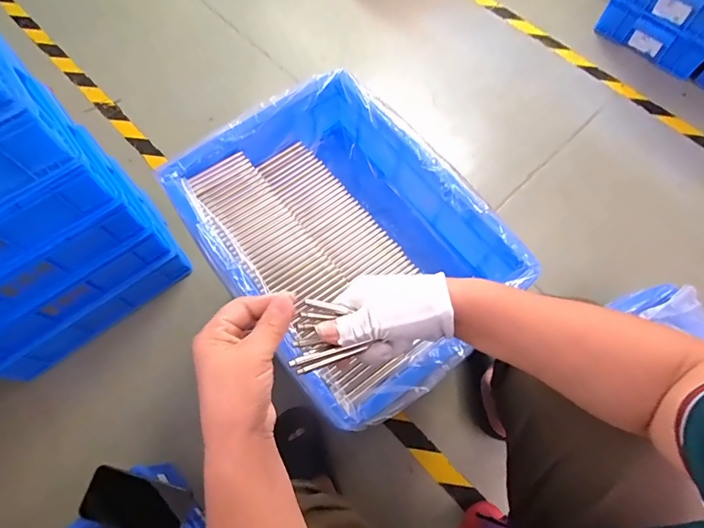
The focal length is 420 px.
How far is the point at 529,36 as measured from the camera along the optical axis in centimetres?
116.2

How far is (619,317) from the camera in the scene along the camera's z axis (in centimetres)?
35.6

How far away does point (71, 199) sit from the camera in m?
0.601

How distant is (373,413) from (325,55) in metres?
1.207

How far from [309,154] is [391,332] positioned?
15.22 inches

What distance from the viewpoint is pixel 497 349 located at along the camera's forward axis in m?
0.357

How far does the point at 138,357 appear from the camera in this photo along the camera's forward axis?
3.105 feet

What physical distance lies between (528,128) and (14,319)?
51.25 inches

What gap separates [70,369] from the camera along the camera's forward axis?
88.5 centimetres

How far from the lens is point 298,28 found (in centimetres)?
134.7

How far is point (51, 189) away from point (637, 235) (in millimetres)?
1310

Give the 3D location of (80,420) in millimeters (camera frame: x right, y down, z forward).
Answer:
(-572, 330, 881)

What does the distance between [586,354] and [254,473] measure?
28.0 cm

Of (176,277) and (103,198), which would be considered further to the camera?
(176,277)

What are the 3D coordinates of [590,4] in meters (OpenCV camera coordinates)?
(0.639, -0.697, 1.118)

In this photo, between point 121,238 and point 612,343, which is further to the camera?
point 121,238

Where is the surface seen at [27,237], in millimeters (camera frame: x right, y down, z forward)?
(-464, -38, 597)

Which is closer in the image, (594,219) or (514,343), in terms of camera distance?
(514,343)

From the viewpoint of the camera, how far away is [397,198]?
2.115 ft

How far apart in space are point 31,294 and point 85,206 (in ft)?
0.641

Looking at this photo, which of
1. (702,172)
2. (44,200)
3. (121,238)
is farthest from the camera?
(702,172)

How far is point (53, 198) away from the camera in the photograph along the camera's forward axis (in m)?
0.579

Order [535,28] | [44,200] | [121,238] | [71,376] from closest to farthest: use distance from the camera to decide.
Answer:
[44,200] → [121,238] → [71,376] → [535,28]
